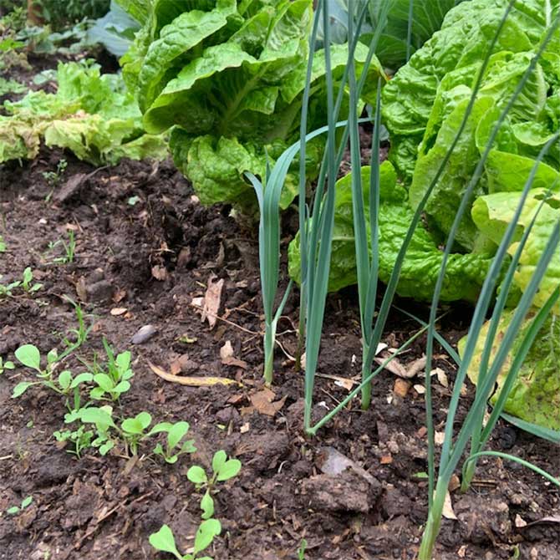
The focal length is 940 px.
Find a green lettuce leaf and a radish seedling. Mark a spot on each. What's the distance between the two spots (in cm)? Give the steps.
Green lettuce leaf: pixel (390, 246), depth: about 78.9 cm
Radish seedling: pixel (217, 476), depth: about 68.9 cm
Gap across the image: about 22.1 cm
Depth gap = 78.9 - 68.9 = 10.0 cm
Total distance = sqrt(gap across the image^2 + depth gap^2) = sqrt(22.1^2 + 10.0^2) = 24.3 cm
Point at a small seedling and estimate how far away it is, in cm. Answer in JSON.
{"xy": [48, 374], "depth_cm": 76.3}
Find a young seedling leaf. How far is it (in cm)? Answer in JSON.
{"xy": [97, 417], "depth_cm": 70.4}
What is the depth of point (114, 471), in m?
0.71
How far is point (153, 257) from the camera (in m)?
0.95
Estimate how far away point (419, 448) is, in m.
0.72
